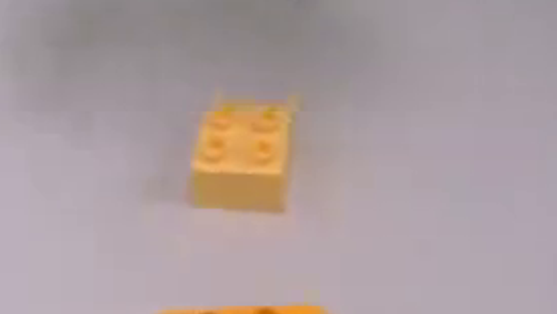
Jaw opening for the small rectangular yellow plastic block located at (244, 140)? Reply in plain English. 3.2 cm
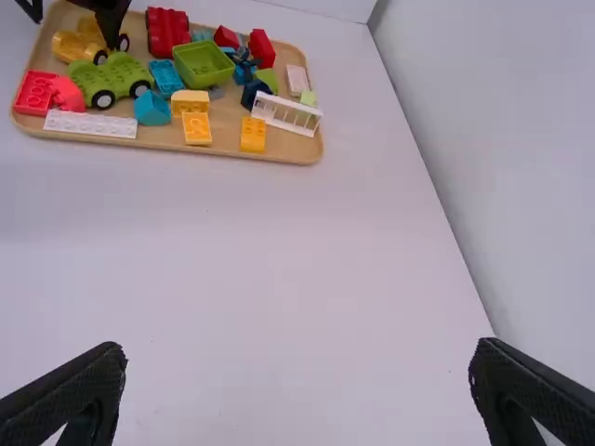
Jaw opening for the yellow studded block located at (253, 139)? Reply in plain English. 3.0 cm
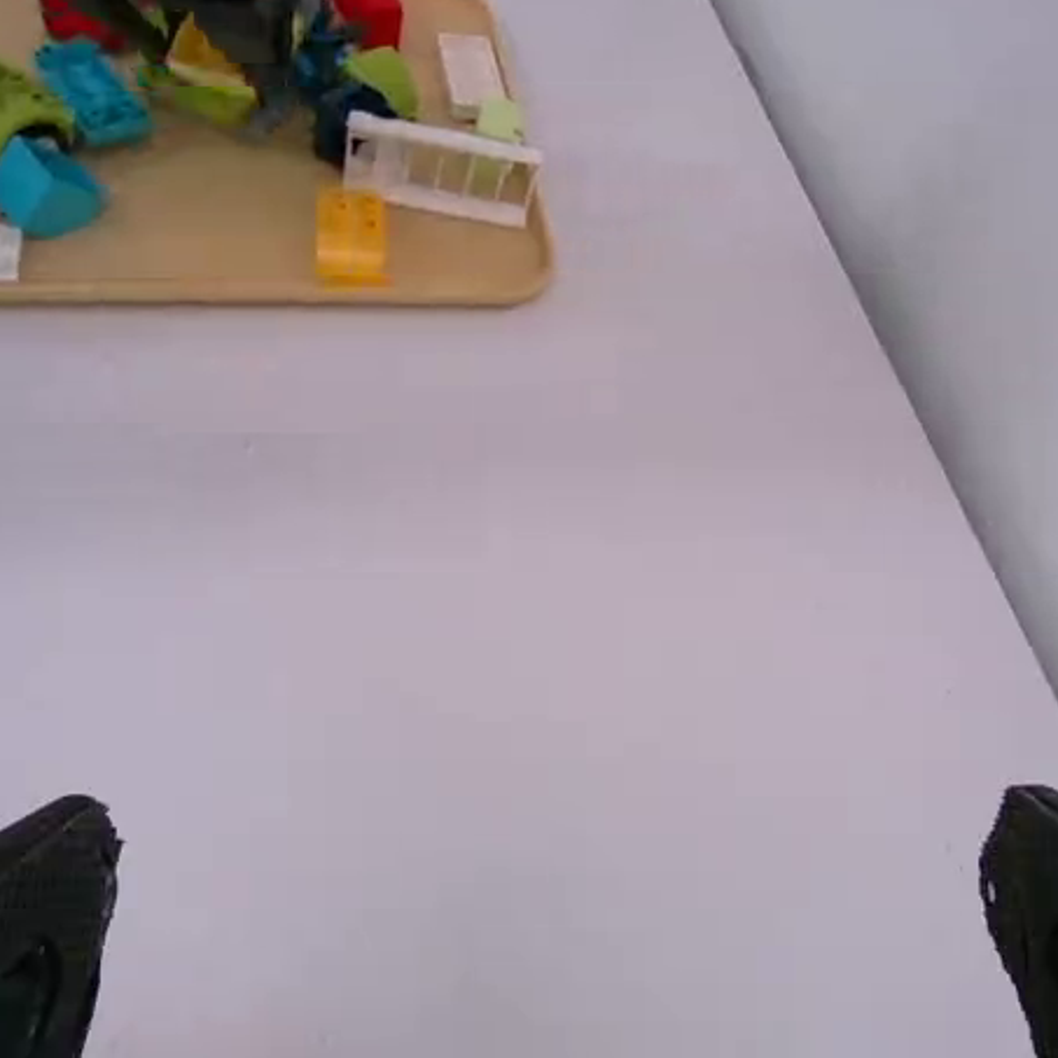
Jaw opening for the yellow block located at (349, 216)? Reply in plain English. 3.1 cm
